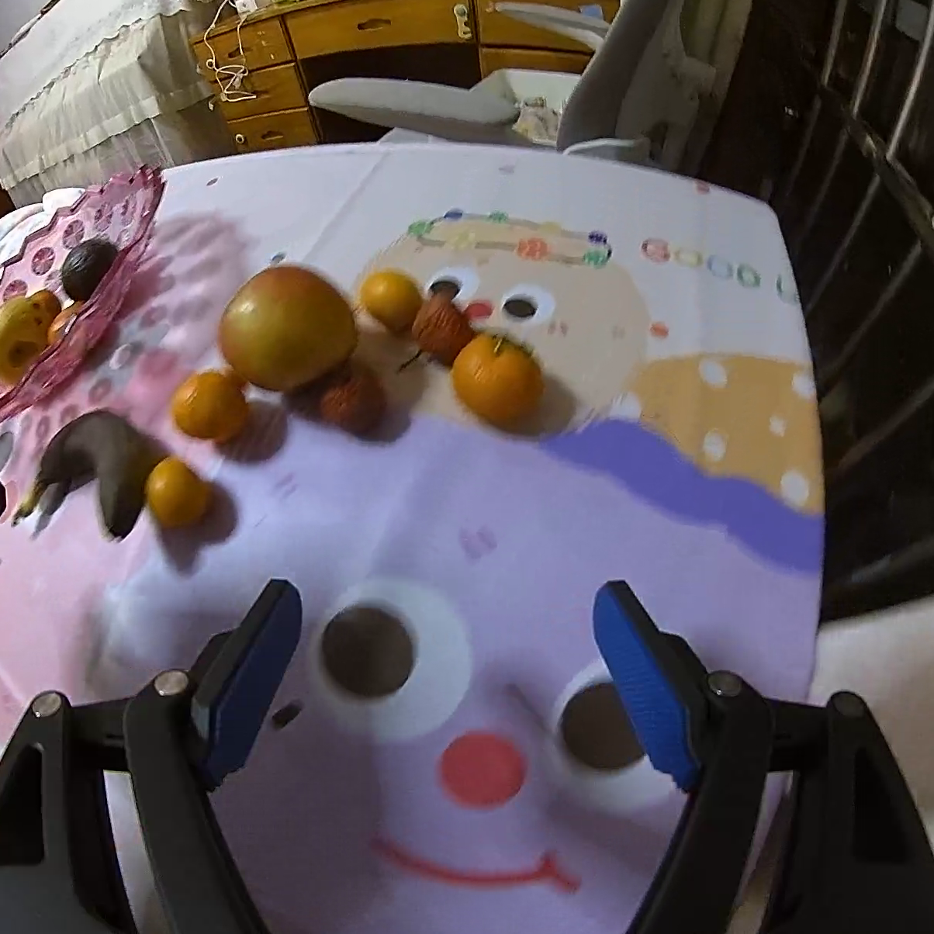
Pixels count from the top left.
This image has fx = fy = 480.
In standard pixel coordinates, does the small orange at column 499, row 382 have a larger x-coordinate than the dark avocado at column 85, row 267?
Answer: yes
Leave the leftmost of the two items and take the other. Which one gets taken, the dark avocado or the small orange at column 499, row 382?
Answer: the small orange
